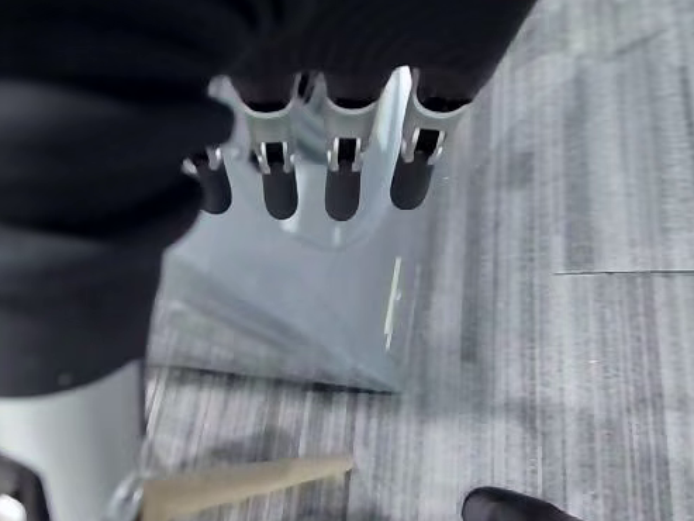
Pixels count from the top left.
Prompt: Report the depth value at pixel (361, 371).
A) 0.23 meters
B) 0.47 meters
C) 0.12 meters
D) 0.06 meters
Response: B

Prompt: Estimate how far from the lens pixel (345, 95) is.
A) 0.26 meters
B) 0.13 meters
Response: B

Prompt: Range to pixel (196, 448)?
A) 0.69 meters
B) 0.37 meters
Response: A

Prompt: Is pixel (103, 327) in excess of 0.1 meters from the lens?
A) No
B) Yes
Response: A

Prompt: Which is at less depth: pixel (352, 166) or pixel (617, 376)?
A) pixel (617, 376)
B) pixel (352, 166)
Response: B

Prompt: If I'm looking through this camera, how far away is pixel (300, 71)?
A) 0.08 meters
B) 0.13 meters
Response: A

Prompt: What distance is there between pixel (352, 166) and pixel (361, 371)?
A) 0.62 meters
B) 0.35 meters
Response: B

Prompt: I'd like to know the distance between pixel (103, 327) and pixel (196, 448).
A) 0.21 meters
B) 0.39 meters
C) 0.73 meters
Response: C

